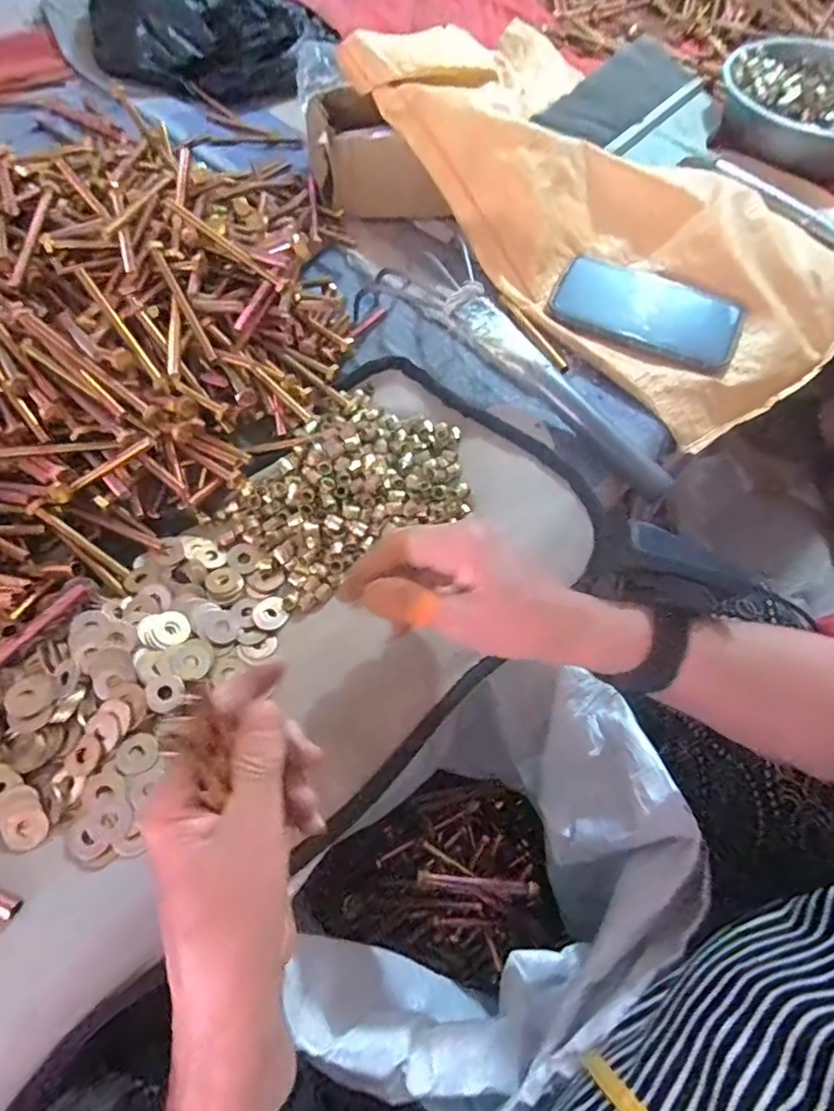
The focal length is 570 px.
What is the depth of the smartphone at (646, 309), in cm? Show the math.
Edges: (557, 283), (737, 347)
Real size parallel to the image plane ≈ 17.0 cm
Size in pixels = √((737 - 557)² + (347 - 283)²) = 191 px
Depth = focal length · real size / size in pixels = 570 · 17.0 / 191 = 50.7 cm
